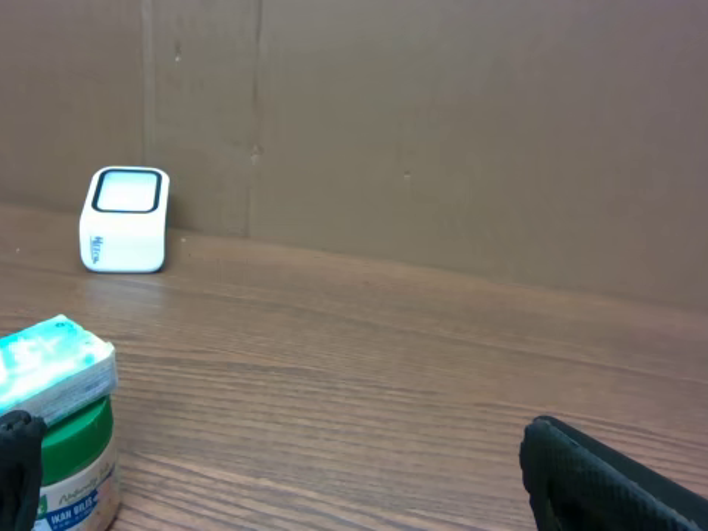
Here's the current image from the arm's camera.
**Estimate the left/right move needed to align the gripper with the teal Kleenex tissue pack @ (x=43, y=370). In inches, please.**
left: 4.5 in

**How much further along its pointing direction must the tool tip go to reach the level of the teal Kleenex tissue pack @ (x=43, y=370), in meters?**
approx. 0.104 m

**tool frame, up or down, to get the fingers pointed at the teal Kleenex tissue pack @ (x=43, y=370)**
down

